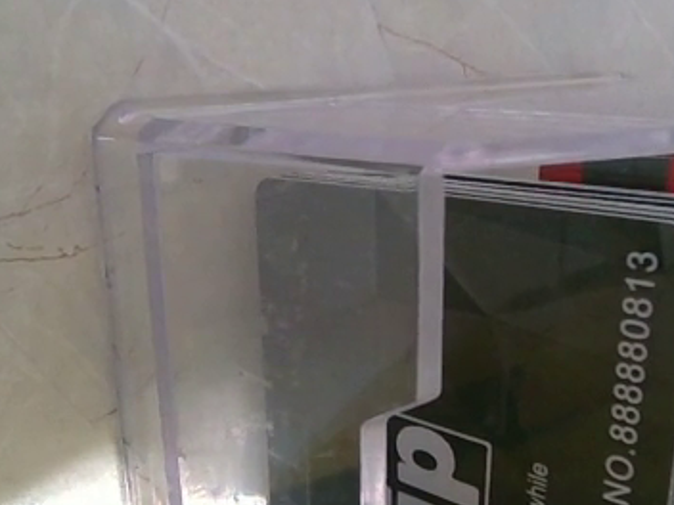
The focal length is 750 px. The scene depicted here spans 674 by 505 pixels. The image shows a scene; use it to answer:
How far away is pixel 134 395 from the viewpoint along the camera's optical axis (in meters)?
0.104

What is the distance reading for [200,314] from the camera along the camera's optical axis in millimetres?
106

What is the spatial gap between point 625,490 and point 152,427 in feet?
0.208

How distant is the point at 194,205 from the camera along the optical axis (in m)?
0.102

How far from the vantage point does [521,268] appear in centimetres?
8.1

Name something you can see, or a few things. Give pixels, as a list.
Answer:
- clear plastic tray [138, 389]

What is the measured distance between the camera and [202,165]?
0.331 feet

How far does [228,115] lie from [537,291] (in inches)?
1.89

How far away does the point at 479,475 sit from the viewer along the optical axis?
0.294 feet

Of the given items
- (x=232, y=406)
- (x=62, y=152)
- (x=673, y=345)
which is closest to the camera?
(x=673, y=345)

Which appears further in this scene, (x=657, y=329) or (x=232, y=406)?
(x=232, y=406)

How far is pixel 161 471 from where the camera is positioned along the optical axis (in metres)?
0.109

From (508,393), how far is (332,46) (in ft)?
0.182

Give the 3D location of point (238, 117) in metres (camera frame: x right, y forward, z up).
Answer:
(-0.013, 0.103, 0.018)

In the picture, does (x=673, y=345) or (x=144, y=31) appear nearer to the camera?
(x=673, y=345)

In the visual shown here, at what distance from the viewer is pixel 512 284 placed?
0.082 meters

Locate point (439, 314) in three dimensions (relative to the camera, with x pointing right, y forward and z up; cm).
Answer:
(1.2, 9.1, -0.8)

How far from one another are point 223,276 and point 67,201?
24 millimetres
